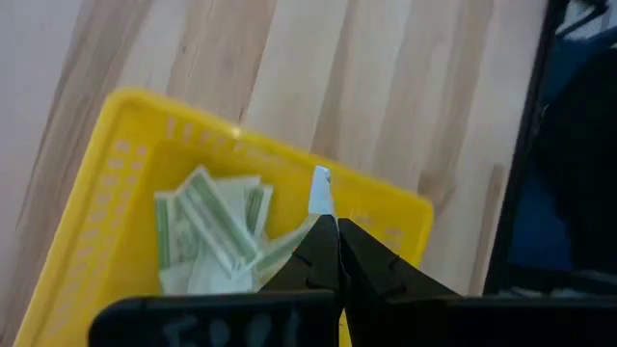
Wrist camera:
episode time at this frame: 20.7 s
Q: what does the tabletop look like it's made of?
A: It looks like wood, with pale and brown planks.
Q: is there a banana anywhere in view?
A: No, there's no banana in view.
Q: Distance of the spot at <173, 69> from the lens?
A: 0.160 m
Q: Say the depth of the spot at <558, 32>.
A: 0.277 m
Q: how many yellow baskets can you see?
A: There is one yellow basket.
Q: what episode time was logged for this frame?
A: The logged episode time is 20.7 s.
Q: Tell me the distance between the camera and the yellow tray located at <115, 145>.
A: 0.111 m
